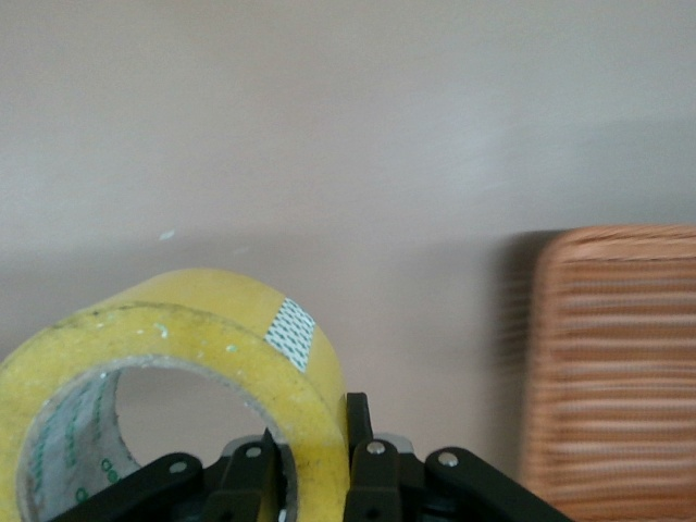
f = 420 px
Is the surface at (552, 386) more than 500 millimeters from where the picture was taken? -> no
Checking: how far is the surface at (162, 67) from my camera right now? -> approximately 343 millimeters
Along the viewing direction, how far away is the surface at (300, 388)? -> approximately 113 millimeters
the depth at the surface at (107, 479)? -> approximately 149 millimeters
How far away does the surface at (512, 132) sit from the point where this was shot? -> approximately 364 millimeters
dist the surface at (162, 67) to the surface at (405, 120)? -> approximately 205 millimeters
How far are the surface at (300, 388) and the surface at (107, 479) from each other? -> approximately 93 millimeters
